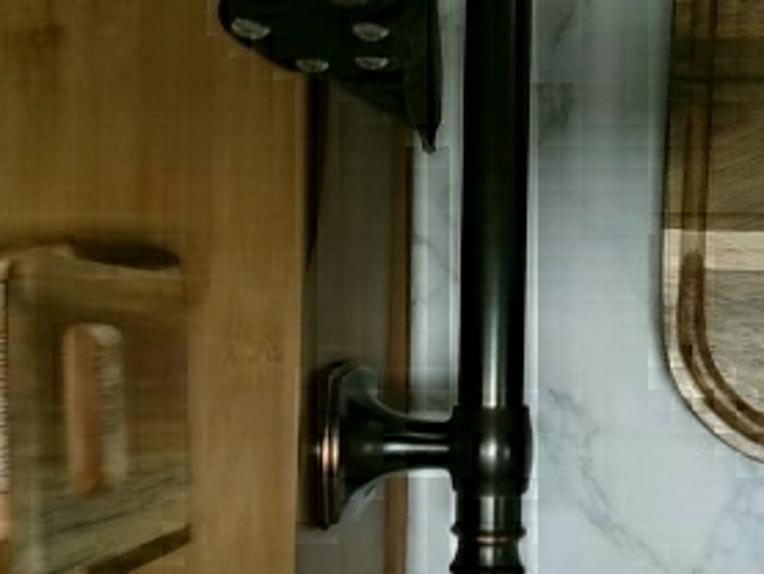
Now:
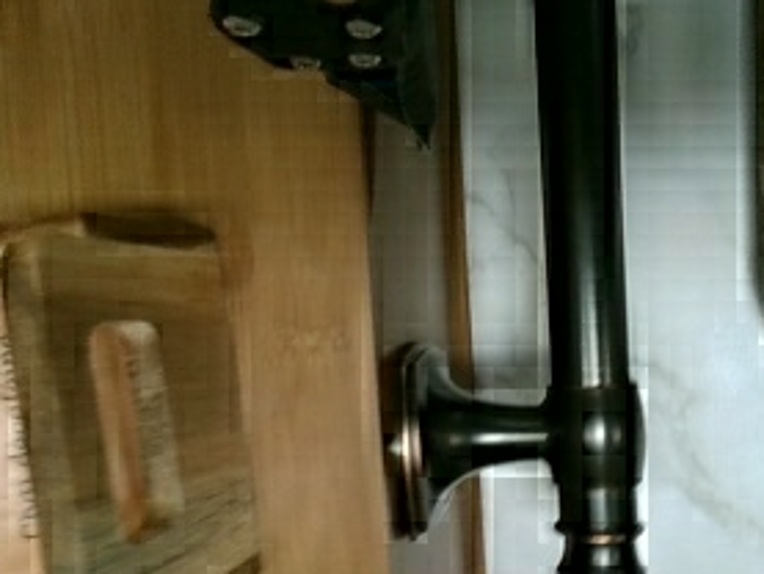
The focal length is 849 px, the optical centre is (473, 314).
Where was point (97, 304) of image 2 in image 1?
[76, 310]
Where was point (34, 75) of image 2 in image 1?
[43, 123]
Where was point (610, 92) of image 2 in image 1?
[520, 166]
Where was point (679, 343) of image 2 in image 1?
[589, 382]
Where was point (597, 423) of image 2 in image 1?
[490, 438]
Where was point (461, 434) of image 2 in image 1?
[375, 441]
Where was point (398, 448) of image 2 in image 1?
[319, 449]
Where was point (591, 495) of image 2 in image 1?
[482, 500]
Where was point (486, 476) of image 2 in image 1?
[414, 487]
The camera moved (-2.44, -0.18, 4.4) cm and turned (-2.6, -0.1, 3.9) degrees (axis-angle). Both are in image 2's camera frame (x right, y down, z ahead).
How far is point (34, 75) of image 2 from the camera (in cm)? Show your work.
Same point in image 1: (43, 123)
Lens distortion: small
Corrected for the turn = (43, 123) rotated by (2.6, 0.1, -3.9) degrees = (27, 112)
Parallax in y = 112 - 75 = 37 px
Pixels from centre = 112 - 314 = -202 px
Depth = (focal length * move down - pixels from centre * move ahead) / parallax = (849 * (-0.18) - (-202) * 4.4) / 37 = (-152.82 - (-888.8)) / 37 = 735.98 / 37 = 19.9 cm
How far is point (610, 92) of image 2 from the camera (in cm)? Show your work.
Same point in image 1: (520, 166)
Lens distortion: small
Corrected for the turn = (520, 166) rotated by (2.6, 0.1, -3.9) degrees = (510, 123)
Parallax in x = 510 - 610 = -100 px
Pixels from centre = 510 - 473 = 37 px
Depth = (focal length * move right - pixels from centre * move ahead) / parallax = (849 * (-2.44) - 37 * 4.4) / (-100) = (-2071.56 - 162.8) / (-100) = -2234.36 / (-100) = 22.3 cm
